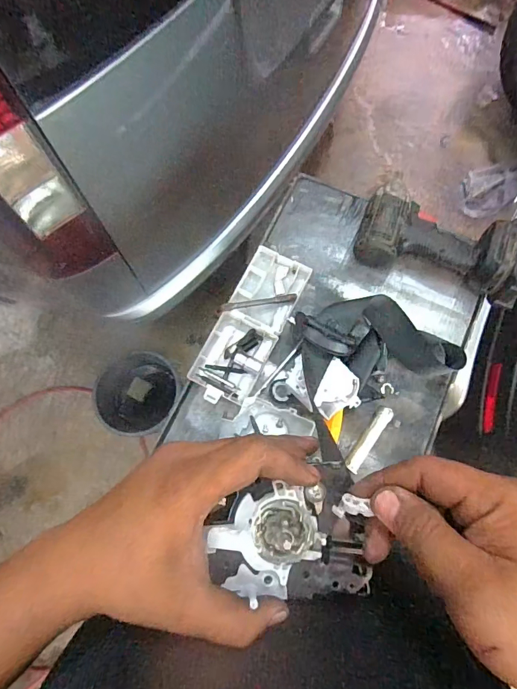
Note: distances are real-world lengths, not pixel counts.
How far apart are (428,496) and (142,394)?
4.194 feet

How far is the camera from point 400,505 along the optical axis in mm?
232

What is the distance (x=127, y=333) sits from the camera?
1378mm

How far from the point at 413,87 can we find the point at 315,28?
1.152 m

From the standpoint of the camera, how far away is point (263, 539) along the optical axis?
0.253 m

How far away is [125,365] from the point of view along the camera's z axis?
1.393 meters

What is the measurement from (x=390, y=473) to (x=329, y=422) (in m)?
0.276

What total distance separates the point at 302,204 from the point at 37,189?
0.457 metres

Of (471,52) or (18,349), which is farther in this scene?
(471,52)

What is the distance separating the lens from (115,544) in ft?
0.748

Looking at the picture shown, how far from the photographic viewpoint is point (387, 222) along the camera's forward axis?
1.823 ft

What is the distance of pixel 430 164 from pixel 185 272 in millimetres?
1219

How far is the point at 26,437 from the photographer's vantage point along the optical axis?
1440 millimetres

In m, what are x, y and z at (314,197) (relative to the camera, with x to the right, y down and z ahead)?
(0.088, -0.231, 0.639)

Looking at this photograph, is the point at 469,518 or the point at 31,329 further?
the point at 31,329

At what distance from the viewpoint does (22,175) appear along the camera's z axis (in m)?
0.673

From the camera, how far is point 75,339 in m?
1.550

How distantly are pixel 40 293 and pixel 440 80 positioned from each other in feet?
6.640

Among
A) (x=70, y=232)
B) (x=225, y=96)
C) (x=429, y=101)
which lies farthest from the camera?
(x=429, y=101)

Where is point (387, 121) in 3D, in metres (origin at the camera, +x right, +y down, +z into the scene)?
(0.586, -1.013, 1.852)

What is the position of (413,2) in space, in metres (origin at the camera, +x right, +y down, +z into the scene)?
(0.824, -1.819, 2.168)

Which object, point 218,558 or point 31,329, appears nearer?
point 218,558

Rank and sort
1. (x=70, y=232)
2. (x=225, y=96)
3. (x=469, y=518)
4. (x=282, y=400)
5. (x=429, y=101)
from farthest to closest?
(x=429, y=101)
(x=225, y=96)
(x=70, y=232)
(x=282, y=400)
(x=469, y=518)
